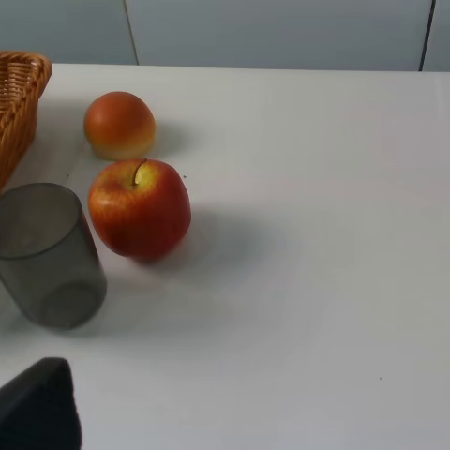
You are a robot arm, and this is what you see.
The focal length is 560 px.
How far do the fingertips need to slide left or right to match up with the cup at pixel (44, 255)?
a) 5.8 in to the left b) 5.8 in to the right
a

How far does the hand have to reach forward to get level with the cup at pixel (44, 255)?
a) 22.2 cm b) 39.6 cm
a

